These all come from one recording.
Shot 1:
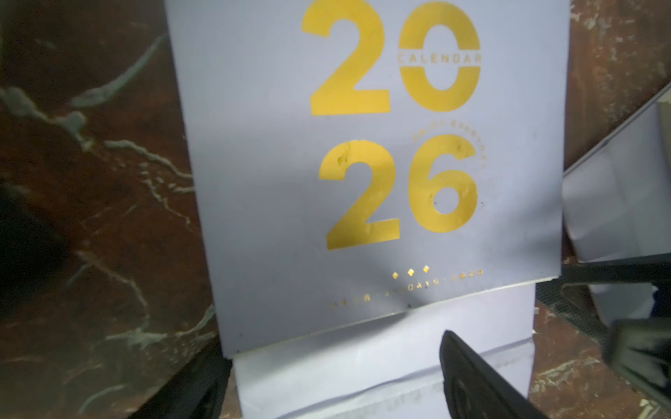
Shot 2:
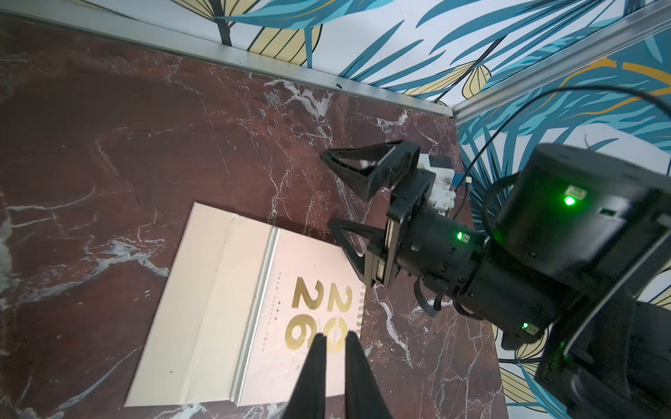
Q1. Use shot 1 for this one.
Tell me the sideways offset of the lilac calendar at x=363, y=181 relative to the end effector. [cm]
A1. right by 1.1

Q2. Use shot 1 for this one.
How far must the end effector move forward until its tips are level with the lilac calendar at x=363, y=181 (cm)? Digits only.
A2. 1.9

